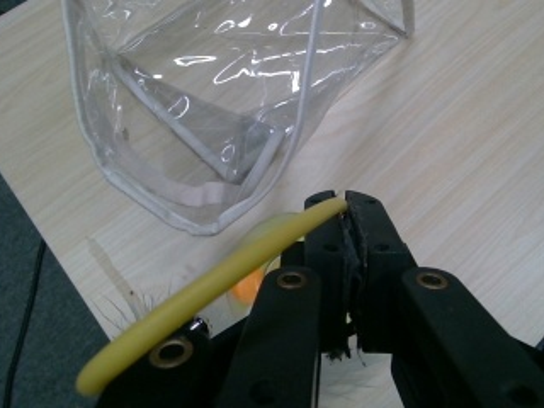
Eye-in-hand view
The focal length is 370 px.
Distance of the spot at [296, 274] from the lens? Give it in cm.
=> 7.7 cm
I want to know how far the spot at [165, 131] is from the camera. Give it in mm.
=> 367 mm
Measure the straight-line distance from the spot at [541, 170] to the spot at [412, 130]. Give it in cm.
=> 12.4 cm
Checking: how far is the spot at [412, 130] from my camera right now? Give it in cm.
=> 34.2 cm
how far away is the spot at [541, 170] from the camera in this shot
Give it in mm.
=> 317 mm
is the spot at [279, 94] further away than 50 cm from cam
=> nope
